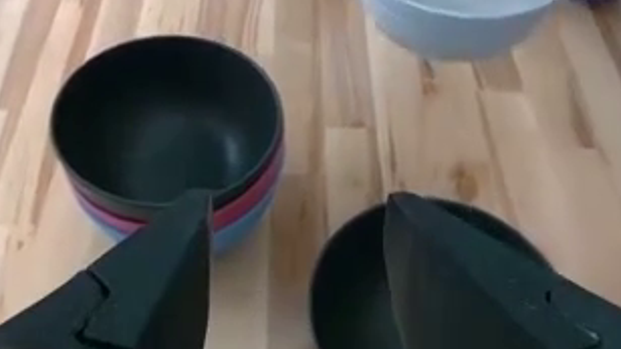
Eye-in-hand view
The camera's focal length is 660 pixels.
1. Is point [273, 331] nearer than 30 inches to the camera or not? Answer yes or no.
Yes.
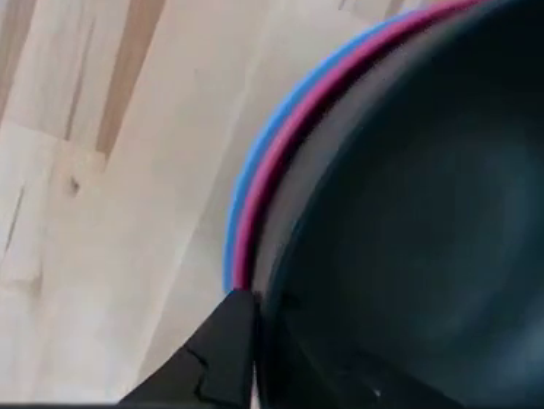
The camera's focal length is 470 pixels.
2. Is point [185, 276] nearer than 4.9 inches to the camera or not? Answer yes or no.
No.
